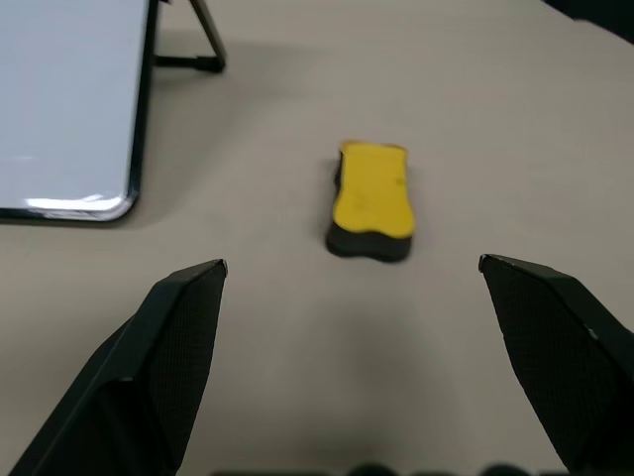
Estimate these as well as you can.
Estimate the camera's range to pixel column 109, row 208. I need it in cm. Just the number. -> 16.4
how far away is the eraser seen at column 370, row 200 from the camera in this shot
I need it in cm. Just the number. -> 17.9
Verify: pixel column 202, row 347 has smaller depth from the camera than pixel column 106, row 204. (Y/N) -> Y
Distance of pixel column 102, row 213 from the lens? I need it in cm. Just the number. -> 16.4
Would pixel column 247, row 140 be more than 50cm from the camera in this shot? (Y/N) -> N
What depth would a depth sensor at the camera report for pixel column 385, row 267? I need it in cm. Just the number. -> 16.7
